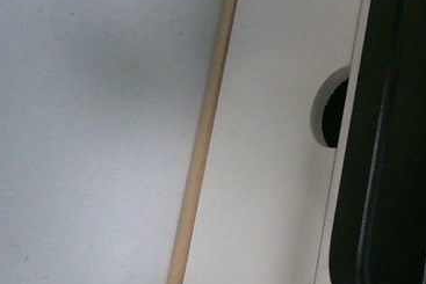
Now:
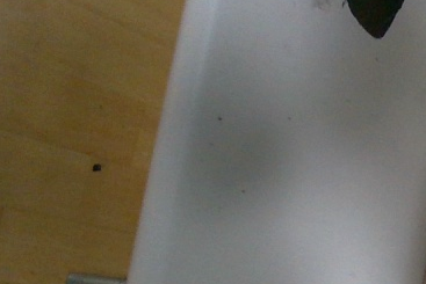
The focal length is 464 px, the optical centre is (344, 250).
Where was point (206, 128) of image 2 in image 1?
out of view
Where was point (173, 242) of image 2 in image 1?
out of view
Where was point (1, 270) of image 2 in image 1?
out of view
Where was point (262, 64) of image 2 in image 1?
out of view
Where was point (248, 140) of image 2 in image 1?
out of view
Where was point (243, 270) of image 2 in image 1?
out of view
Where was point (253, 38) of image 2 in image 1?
out of view
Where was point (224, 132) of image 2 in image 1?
out of view
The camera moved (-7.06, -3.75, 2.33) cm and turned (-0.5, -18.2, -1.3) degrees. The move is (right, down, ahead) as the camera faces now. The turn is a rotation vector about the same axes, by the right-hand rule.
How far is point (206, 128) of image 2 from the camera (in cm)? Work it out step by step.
In image 1: out of view, so can't triangulate
Estimated depth ≈ 20.6 cm
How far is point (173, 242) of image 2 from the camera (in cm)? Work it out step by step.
In image 1: out of view, so can't triangulate
Estimated depth ≈ 20.1 cm
